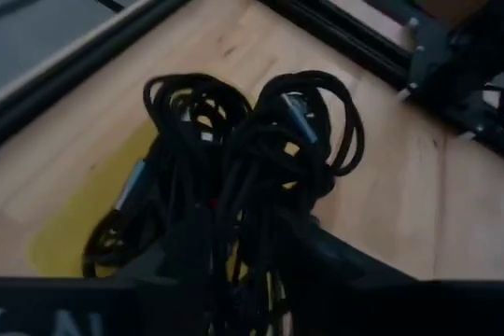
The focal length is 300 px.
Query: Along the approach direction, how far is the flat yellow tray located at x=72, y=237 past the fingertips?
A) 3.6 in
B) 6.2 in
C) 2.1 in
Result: A) 3.6 in
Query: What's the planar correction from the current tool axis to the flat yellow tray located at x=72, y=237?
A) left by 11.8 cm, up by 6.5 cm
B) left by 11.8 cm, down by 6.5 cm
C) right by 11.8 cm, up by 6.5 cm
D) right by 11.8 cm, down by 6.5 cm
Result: B) left by 11.8 cm, down by 6.5 cm
